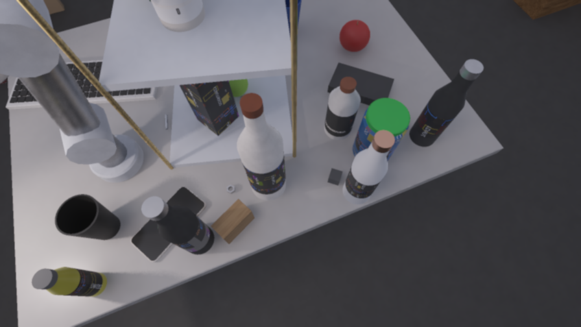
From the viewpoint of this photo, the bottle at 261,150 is 481 mm away.
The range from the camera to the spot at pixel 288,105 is 751 mm.
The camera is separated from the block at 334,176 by 663 mm.
